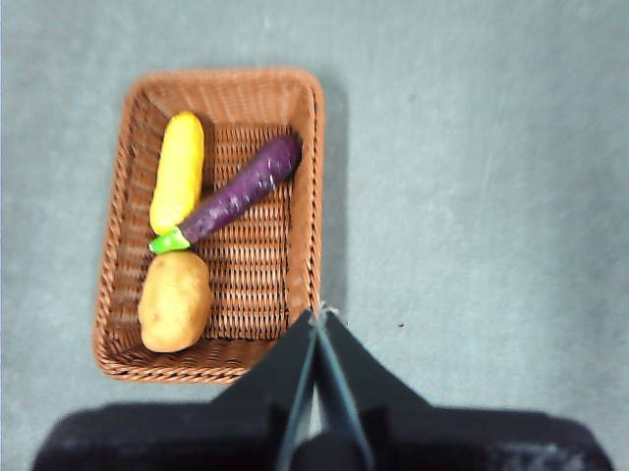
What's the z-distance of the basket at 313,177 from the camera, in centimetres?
About 40.0 cm
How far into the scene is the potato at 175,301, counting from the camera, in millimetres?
About 376 mm
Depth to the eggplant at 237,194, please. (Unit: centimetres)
About 40.6 cm
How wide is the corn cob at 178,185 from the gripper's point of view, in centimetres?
About 4.3 cm
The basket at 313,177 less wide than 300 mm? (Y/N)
Y
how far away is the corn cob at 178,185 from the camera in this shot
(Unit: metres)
About 0.418 m
